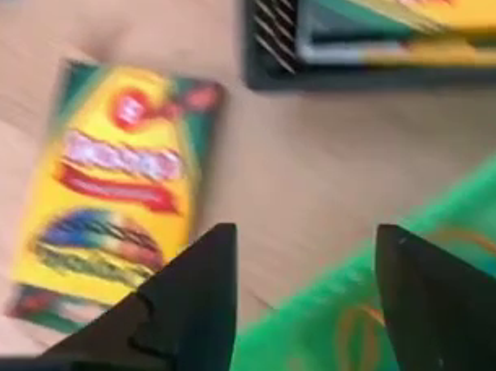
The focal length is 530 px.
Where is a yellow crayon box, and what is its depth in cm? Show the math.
Location: (121, 170)
Endpoints: (33, 183), (194, 219)
Apparent size = √((194 − 33)² + (219 − 183)²) = 165 px
Physical size ≈ 7.2 cm
Distance = focal length × physical size / apparent size = 530 × 7.2 / 165 = 23.1 cm
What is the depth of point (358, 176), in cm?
21.5
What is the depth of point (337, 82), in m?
0.181
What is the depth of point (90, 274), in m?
0.213
